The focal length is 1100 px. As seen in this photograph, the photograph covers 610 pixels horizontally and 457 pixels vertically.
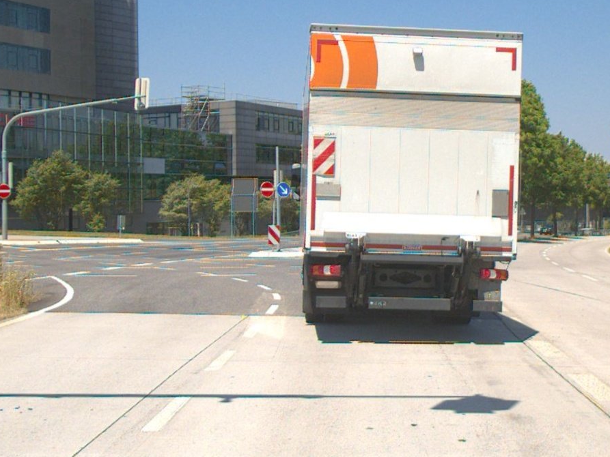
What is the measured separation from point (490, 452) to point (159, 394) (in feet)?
11.1

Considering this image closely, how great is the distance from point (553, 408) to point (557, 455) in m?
1.80

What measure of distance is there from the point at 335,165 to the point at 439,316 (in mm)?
3370

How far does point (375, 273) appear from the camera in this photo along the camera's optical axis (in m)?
13.8

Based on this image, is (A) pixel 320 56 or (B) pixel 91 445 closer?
(B) pixel 91 445

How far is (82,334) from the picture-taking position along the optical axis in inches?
552

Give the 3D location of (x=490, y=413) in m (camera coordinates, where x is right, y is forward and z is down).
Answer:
(1.44, 8.55, 1.38)

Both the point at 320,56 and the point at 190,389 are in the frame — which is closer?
the point at 190,389

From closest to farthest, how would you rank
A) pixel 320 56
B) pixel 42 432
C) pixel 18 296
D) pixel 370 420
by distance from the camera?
pixel 42 432 < pixel 370 420 < pixel 320 56 < pixel 18 296

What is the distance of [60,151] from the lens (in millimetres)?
78985

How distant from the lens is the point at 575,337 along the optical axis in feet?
46.3

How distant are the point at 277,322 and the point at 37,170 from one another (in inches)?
2601

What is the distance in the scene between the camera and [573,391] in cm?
962

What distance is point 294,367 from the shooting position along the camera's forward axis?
11.2m

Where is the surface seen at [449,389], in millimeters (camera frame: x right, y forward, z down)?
(1278, 9733, 1365)

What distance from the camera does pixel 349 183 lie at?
13.0 m

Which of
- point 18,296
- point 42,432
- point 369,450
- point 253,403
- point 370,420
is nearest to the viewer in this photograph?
point 369,450

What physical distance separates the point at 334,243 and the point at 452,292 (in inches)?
64.6

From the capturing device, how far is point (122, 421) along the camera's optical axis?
8.22m

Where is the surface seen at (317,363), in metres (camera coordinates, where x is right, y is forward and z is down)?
(0.13, 11.47, 1.33)

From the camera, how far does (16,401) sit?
9.06 meters

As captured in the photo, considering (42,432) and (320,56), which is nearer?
(42,432)

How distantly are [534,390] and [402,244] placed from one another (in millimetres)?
3359
